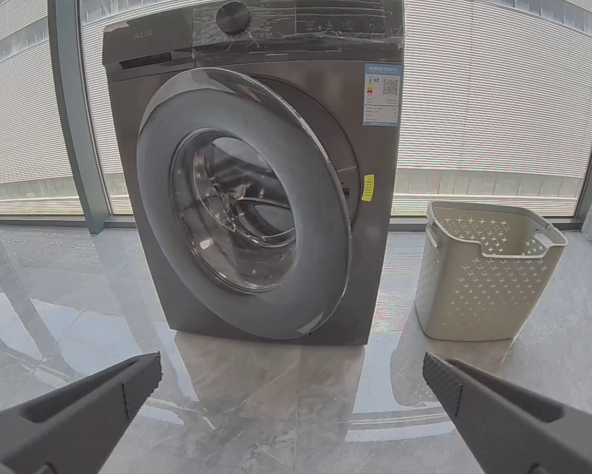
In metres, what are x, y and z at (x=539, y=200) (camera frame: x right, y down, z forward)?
(1.440, -0.188, 1.335)

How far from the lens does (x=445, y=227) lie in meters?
0.834

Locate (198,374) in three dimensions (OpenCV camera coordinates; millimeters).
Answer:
(-259, 376, 693)

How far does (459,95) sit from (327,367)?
4.069 feet

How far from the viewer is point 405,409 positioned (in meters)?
0.599

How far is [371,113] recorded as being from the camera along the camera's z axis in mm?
464

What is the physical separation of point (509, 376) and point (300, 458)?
599 mm

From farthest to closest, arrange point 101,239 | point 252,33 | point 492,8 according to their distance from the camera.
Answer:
point 101,239 → point 492,8 → point 252,33

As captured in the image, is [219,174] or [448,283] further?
[448,283]

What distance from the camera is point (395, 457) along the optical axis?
49.8 centimetres

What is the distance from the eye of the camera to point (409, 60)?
101.3 centimetres

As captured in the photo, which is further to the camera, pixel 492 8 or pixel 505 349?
pixel 492 8

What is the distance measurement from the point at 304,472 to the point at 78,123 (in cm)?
168.4

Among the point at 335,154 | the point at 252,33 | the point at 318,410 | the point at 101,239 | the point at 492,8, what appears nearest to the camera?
the point at 252,33

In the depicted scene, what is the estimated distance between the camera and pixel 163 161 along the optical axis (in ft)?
1.733

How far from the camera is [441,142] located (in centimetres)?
119.8

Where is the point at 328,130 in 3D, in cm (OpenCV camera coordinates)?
(6.0, -19.4, 49.0)

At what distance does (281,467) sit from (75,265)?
1.232m

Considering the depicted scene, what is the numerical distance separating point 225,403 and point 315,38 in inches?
31.52

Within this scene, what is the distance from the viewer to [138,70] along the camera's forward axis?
1.456 feet

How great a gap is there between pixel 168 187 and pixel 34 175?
1672 millimetres

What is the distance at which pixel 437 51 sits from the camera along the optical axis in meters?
0.980
